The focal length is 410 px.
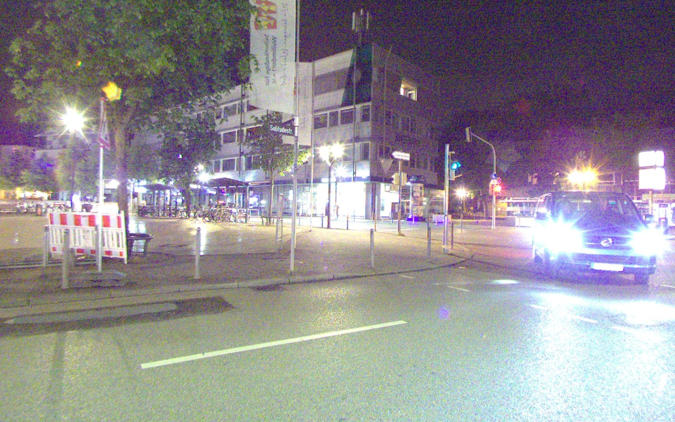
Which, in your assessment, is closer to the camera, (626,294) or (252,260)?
(626,294)

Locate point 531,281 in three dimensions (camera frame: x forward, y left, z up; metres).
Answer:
(8.05, -3.79, -1.32)

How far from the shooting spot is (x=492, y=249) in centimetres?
1419

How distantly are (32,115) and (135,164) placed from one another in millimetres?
31488

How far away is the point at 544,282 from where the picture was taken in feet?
26.1

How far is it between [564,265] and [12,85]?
448 inches

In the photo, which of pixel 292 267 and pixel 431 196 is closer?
pixel 292 267

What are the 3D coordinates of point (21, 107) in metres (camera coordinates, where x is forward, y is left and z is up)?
(8.02, 6.37, 2.01)

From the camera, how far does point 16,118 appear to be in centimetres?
814

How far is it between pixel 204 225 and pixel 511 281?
14908mm

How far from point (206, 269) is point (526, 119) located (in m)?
67.4

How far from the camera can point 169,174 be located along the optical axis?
2992cm

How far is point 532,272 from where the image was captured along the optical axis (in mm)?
9325

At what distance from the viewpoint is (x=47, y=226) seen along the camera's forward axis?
908cm

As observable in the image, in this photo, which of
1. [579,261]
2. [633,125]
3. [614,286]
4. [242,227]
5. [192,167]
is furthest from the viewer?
[633,125]

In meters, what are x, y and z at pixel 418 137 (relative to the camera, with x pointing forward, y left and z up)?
(44.51, -8.81, 7.68)

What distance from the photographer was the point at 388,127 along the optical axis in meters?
40.1

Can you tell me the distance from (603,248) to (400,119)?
3629 cm

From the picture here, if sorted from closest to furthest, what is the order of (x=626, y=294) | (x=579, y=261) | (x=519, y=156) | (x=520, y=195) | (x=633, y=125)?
(x=626, y=294) → (x=579, y=261) → (x=633, y=125) → (x=519, y=156) → (x=520, y=195)

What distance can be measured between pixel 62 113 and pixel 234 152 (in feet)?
143

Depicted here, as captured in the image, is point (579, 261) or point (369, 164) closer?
point (579, 261)

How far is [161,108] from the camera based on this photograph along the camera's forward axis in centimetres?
978

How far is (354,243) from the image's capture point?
45.0 feet
